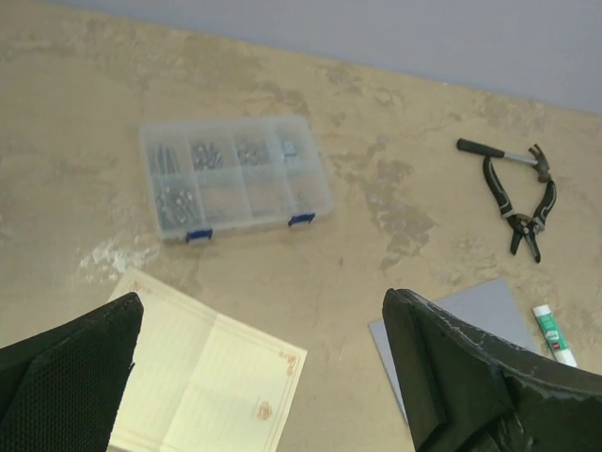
- what is distance of the spot at pixel (410, 147) to the camera
[inches] Roughly is fine. Format: JSON
- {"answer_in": 24}
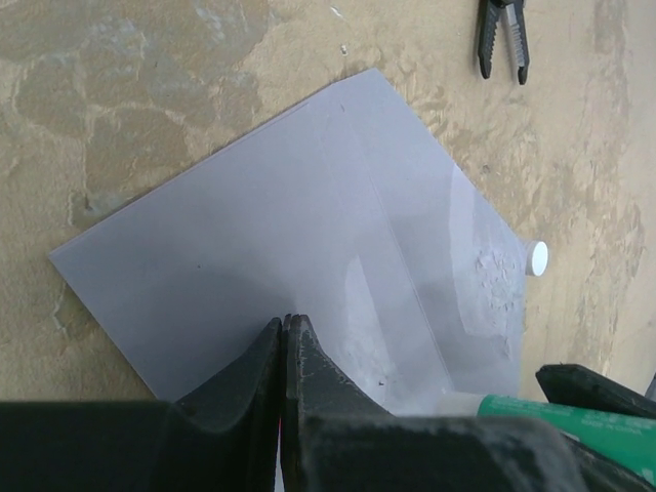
- what is distance of the spot at pixel (171, 364) to the camera
[inches] Roughly is fine. Format: JSON
- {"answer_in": 5}
